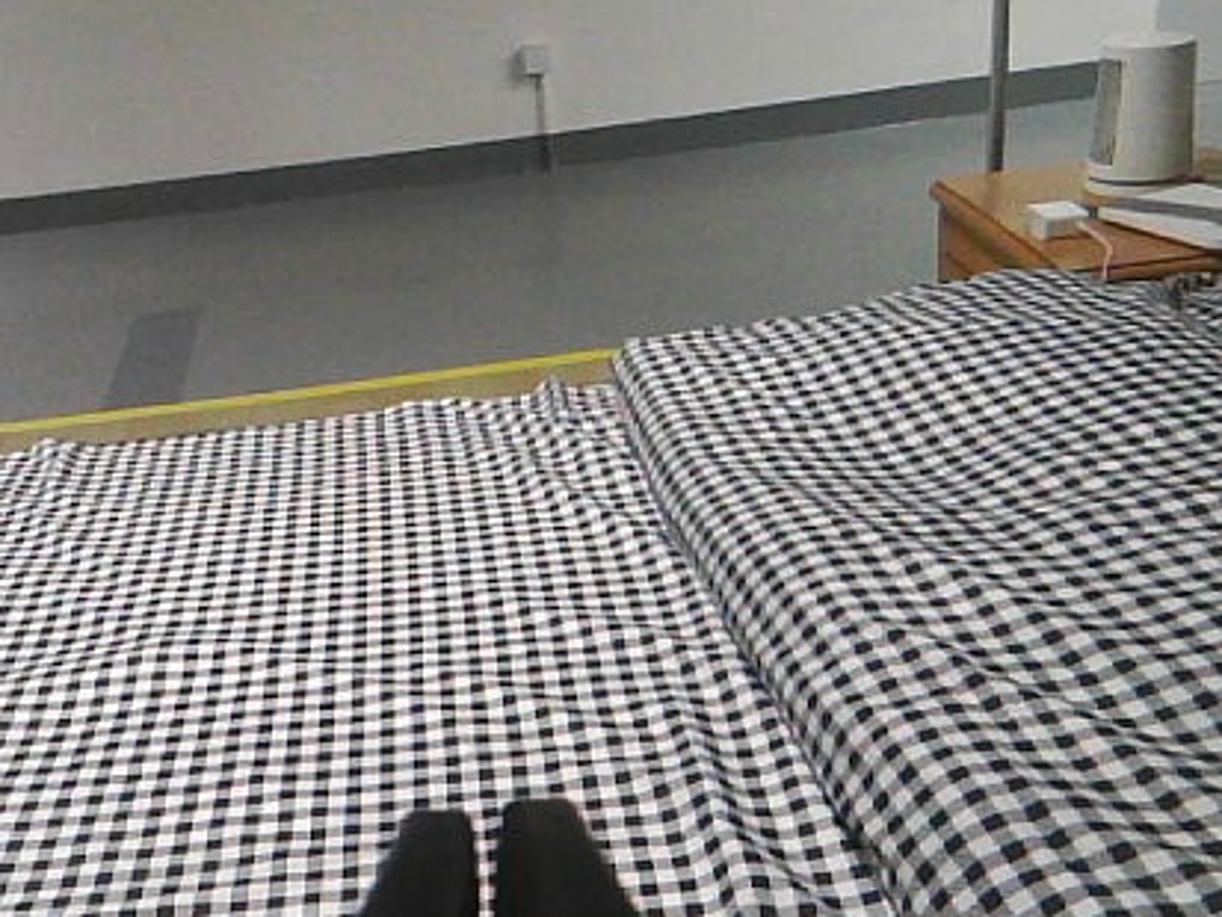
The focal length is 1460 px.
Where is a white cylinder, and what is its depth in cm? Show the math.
Pixel: (1149, 72)
Edge pixels: (1139, 186), (1144, 35)
Span in pixels = sqrt((1144 - 1139)^2 + (186 - 35)^2) = 151 px
Real span: about 18.0 cm
Depth = focal length * real span / span in pixels = 1460 * 18.0 / 151 = 174.0 cm
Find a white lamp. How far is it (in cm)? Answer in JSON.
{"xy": [1208, 217], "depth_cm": 171.1}
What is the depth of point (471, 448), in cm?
137.1
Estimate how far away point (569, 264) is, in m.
3.637
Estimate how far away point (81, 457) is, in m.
1.475
